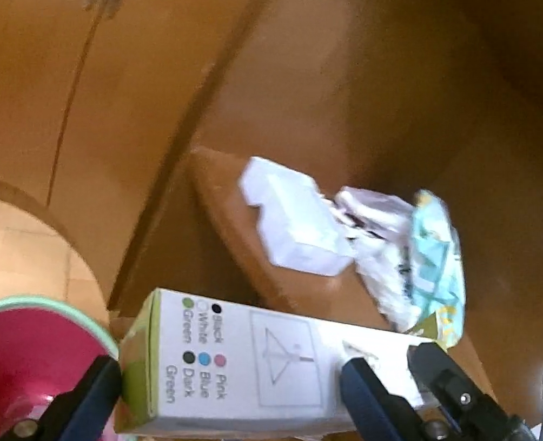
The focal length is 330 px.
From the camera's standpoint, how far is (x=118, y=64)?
413 mm

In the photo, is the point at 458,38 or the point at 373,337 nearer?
the point at 373,337

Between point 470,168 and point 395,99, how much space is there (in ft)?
0.640

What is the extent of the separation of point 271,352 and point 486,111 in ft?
1.685

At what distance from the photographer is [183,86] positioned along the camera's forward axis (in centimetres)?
32.6

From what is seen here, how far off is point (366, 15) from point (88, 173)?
0.470 metres

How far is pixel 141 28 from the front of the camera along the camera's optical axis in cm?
38.7

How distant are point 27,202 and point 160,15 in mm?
562

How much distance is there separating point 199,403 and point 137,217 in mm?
354

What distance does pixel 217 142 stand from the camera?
344mm

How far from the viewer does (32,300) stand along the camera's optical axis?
30.2 centimetres

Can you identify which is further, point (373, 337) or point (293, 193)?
point (293, 193)

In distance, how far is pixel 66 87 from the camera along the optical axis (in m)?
0.455

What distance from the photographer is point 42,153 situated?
0.524 m

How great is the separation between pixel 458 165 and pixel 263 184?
1.204 ft

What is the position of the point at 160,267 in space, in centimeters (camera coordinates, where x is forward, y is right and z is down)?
(45.4, -15.7, 6.5)

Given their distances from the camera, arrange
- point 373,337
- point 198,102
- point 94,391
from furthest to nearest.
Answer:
1. point 198,102
2. point 373,337
3. point 94,391

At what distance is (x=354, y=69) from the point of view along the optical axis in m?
0.331

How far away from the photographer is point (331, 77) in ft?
1.086

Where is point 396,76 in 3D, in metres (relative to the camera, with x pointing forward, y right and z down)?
(0.349, 0.150, -0.173)

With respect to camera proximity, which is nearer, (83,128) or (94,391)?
(94,391)

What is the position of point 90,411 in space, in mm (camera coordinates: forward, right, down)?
(74, -52, 54)

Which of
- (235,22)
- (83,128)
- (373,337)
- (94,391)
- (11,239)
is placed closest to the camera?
(94,391)
